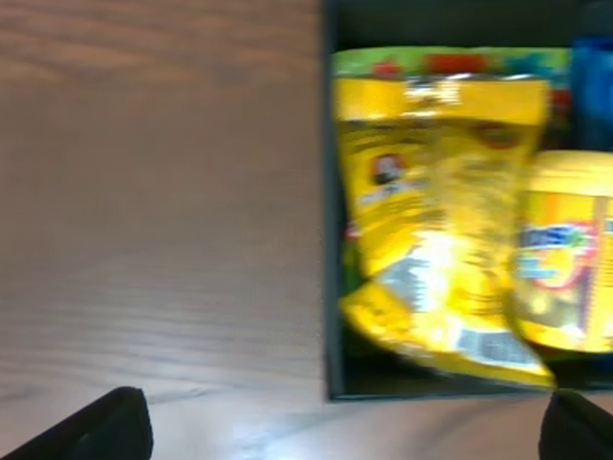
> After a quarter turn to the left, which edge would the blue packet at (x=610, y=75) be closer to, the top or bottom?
top
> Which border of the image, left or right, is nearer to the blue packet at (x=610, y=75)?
right
